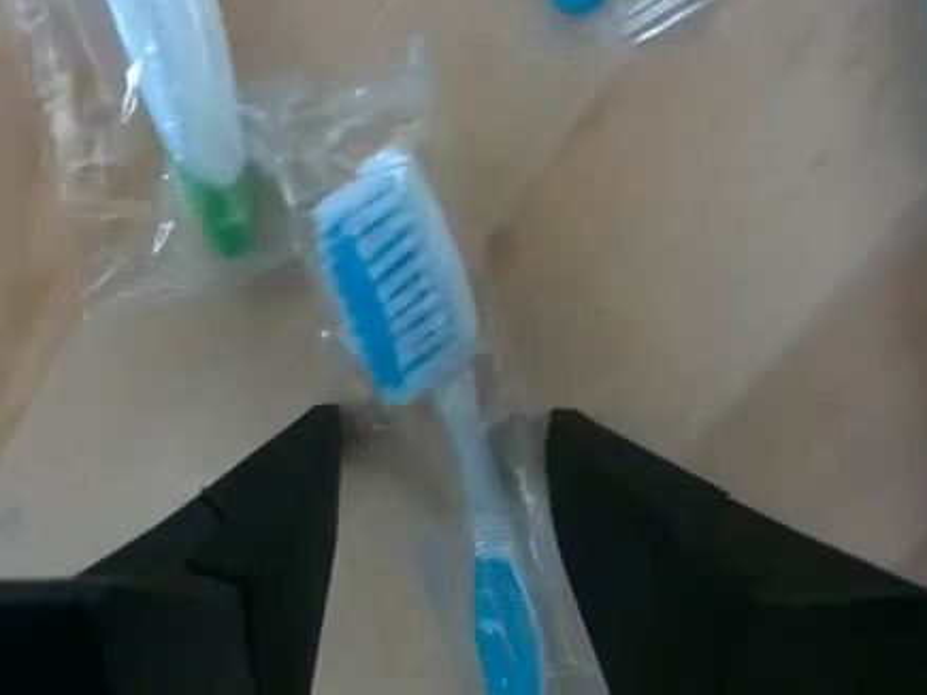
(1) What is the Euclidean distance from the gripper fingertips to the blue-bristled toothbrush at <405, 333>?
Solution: Around 2.2 centimeters to the blue-bristled toothbrush at <405, 333>.
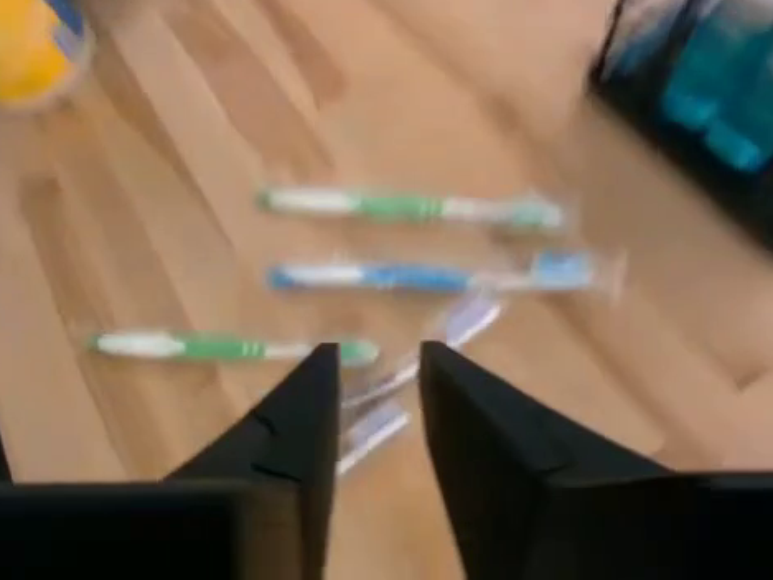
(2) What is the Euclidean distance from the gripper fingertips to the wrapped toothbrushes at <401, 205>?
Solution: Around 22.8 centimeters to the wrapped toothbrushes at <401, 205>.
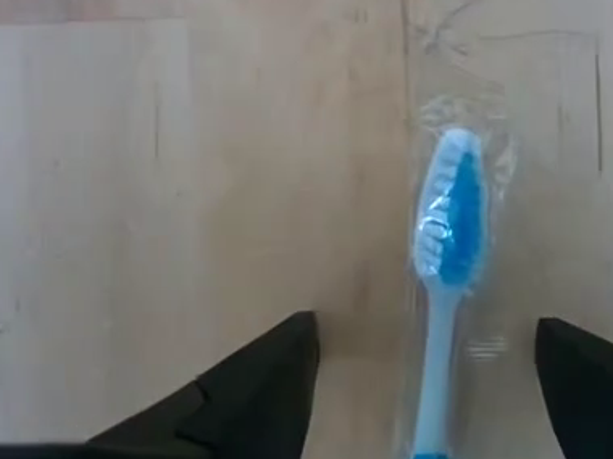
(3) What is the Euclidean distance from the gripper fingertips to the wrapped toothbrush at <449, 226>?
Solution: Around 2.4 centimeters to the wrapped toothbrush at <449, 226>.
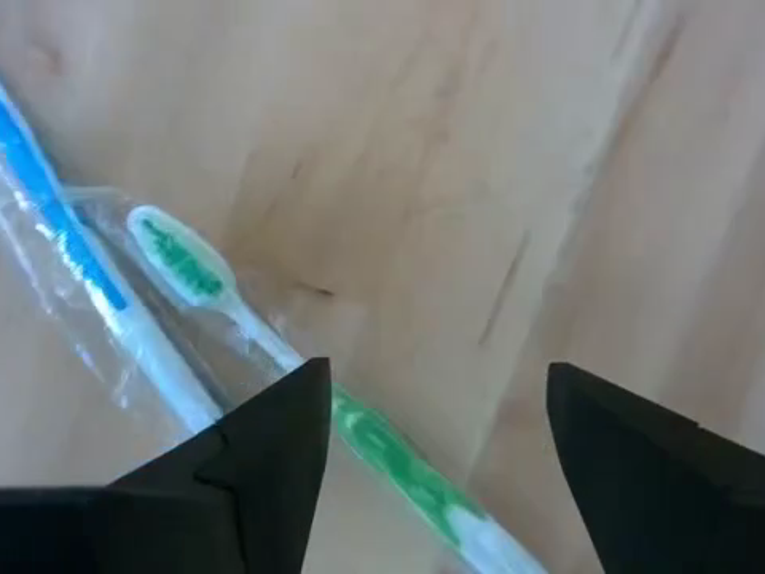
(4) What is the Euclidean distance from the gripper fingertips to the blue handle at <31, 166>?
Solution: Around 11.2 centimeters to the blue handle at <31, 166>.
